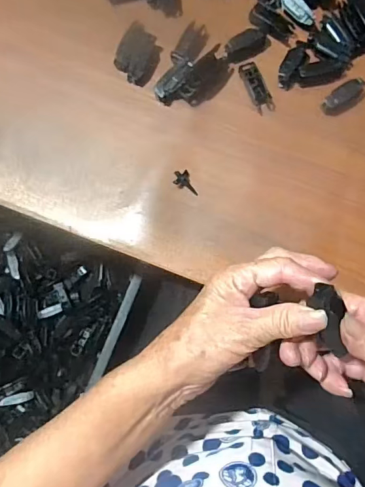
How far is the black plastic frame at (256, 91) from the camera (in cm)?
42.0
